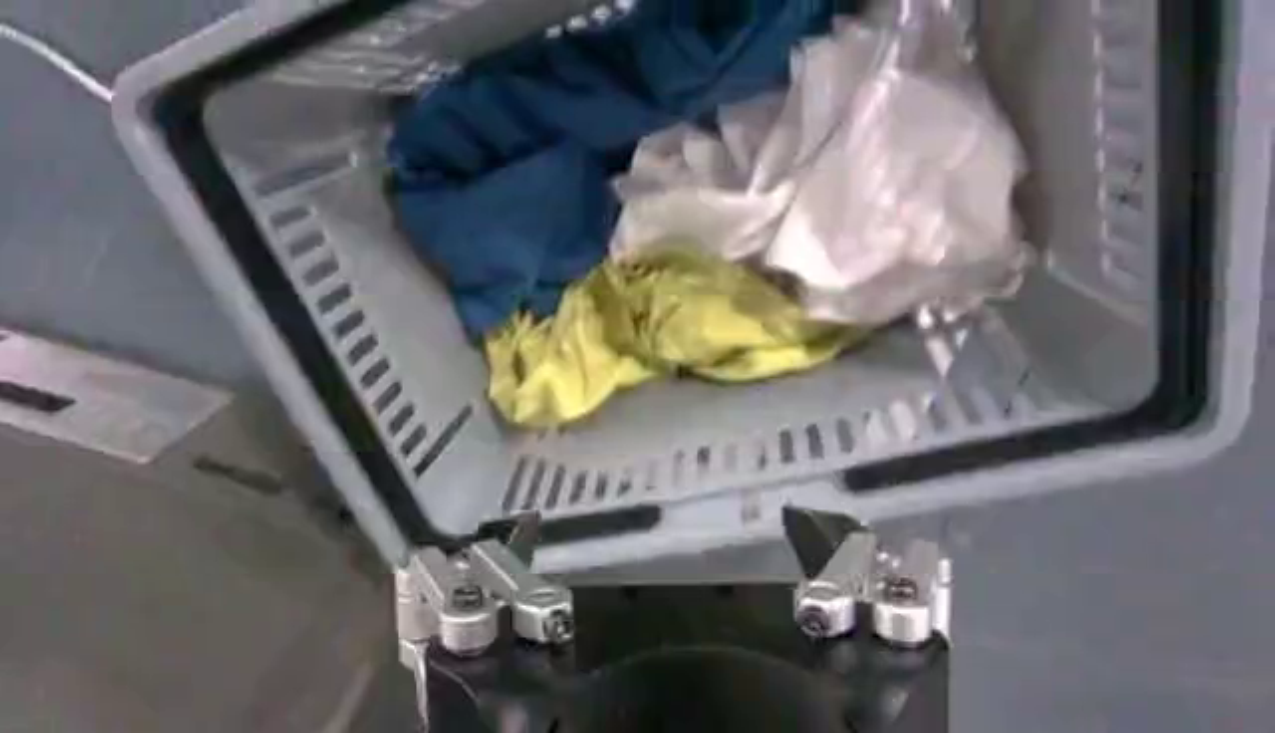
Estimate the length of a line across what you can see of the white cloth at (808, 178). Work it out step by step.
Real size ≈ 28.9 cm
Edges: (622, 199), (1022, 155)
Size in pixels = √((1022 − 622)² + (199 − 155)²) = 402 px
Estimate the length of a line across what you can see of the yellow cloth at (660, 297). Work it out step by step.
Real size ≈ 10.9 cm
Edges: (650, 251), (678, 371)
Size in pixels = √((678 − 650)² + (371 − 251)²) = 123 px
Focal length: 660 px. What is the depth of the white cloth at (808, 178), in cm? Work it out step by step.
Depth = focal length × real size / size in pixels = 660 × 28.9 / 402 = 47.4 cm
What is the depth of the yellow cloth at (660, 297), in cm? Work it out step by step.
Depth = focal length × real size / size in pixels = 660 × 10.9 / 123 = 58.5 cm
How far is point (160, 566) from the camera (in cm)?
60.3
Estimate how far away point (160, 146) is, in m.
0.350
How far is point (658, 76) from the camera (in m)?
0.476
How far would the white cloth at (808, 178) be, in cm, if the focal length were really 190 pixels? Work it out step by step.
Depth = focal length × real size / size in pixels = 190 × 28.9 / 402 = 13.7 cm
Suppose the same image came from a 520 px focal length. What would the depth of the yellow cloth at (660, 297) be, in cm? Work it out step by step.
Depth = focal length × real size / size in pixels = 520 × 10.9 / 123 = 46.1 cm
